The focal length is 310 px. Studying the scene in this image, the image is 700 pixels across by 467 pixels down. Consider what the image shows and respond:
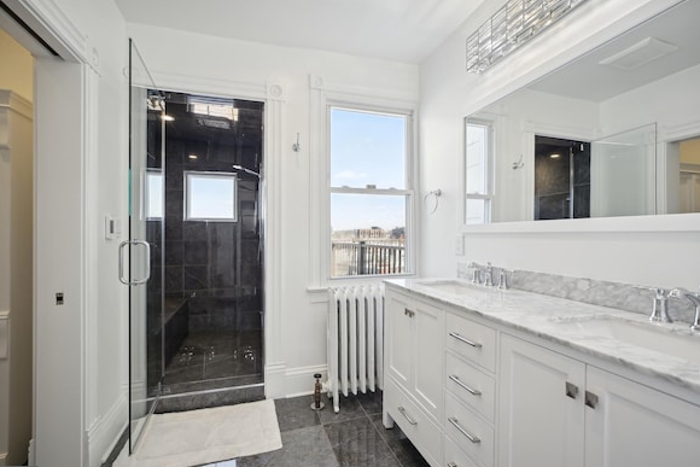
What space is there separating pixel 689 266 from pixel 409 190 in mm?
1837

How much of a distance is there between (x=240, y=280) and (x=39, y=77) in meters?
1.85

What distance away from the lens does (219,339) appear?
2.84 m

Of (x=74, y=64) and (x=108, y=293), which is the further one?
(x=108, y=293)

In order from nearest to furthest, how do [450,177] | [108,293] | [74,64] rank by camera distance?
[74,64] < [108,293] < [450,177]

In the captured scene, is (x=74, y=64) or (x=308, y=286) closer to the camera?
(x=74, y=64)

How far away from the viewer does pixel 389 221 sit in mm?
2735

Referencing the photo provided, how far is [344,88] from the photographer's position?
8.26ft

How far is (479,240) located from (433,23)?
154 cm

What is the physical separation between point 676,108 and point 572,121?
0.39 m

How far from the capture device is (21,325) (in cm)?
158

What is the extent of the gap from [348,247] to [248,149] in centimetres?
121

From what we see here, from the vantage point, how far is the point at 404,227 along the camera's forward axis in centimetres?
277

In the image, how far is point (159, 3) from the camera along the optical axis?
1917mm

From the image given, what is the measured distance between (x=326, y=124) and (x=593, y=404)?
2291mm

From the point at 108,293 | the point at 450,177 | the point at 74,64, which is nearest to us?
the point at 74,64

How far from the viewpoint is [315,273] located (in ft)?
8.06

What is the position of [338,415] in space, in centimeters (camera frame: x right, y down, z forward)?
(-8, 127, 212)

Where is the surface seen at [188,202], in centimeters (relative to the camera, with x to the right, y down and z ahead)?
(-149, -29, 278)

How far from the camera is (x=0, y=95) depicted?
1472 millimetres

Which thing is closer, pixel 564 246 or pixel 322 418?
pixel 564 246

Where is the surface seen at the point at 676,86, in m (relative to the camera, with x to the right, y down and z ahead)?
(1.16, -0.52, 1.14)

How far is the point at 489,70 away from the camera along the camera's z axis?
1.95 metres
